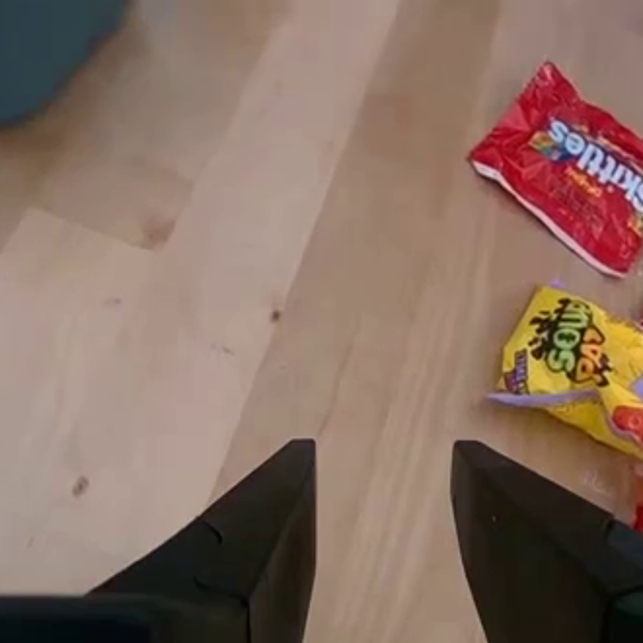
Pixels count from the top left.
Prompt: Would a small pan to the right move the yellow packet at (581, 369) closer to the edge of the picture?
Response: no

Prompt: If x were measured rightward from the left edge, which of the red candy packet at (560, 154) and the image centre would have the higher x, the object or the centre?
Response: the object

